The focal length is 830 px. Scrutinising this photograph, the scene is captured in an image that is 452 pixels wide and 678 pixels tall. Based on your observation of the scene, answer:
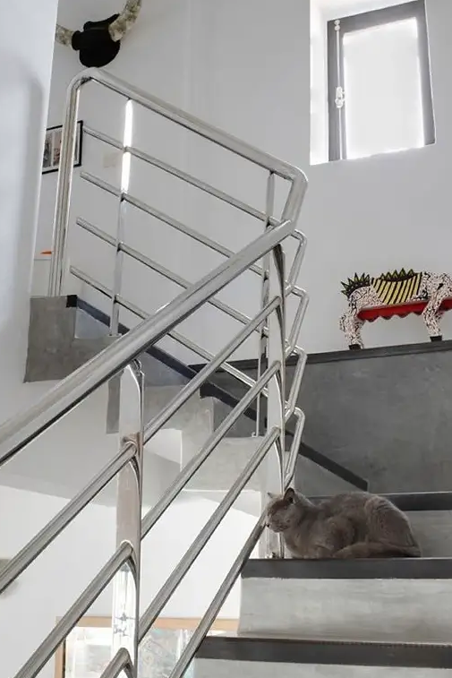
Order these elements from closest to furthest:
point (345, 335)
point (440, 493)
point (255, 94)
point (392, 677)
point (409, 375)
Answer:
point (392, 677), point (440, 493), point (409, 375), point (345, 335), point (255, 94)

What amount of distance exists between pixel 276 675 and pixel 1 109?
1798mm

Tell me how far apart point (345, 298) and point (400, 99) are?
123 centimetres

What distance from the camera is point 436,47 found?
4401 millimetres

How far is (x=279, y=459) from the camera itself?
2148mm

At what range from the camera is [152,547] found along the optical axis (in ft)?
13.9

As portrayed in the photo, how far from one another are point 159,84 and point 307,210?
4.12ft

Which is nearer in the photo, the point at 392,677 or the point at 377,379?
the point at 392,677

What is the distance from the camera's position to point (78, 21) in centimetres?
526

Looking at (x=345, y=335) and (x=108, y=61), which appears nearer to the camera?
(x=345, y=335)

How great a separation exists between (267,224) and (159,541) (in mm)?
2254

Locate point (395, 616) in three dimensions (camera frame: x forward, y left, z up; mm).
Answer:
(1711, -343, -562)

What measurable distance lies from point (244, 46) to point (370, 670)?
4081 mm

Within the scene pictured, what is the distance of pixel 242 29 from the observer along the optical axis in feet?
16.1

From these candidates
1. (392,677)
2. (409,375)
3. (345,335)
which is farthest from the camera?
(345,335)

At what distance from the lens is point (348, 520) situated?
2085 millimetres

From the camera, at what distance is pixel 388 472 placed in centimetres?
327

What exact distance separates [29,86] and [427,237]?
7.27 feet

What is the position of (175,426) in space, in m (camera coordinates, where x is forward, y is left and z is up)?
(2.52, 0.15, -0.26)

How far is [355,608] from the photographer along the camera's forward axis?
1.75 meters

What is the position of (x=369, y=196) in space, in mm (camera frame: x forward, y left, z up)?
(4317, -744, 740)

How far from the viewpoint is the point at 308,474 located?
2727 mm

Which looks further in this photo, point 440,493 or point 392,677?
point 440,493
